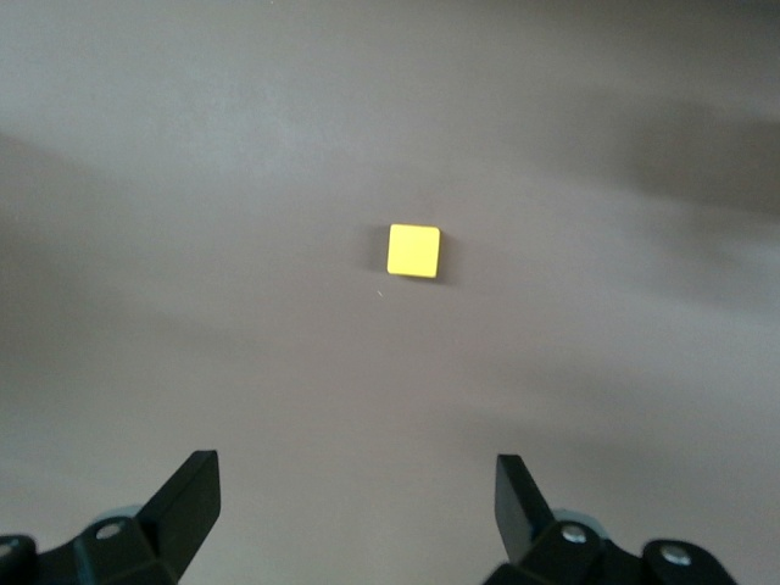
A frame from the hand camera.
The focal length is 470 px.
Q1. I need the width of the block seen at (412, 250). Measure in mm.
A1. 49 millimetres

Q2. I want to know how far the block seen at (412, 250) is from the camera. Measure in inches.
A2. 18.6 inches

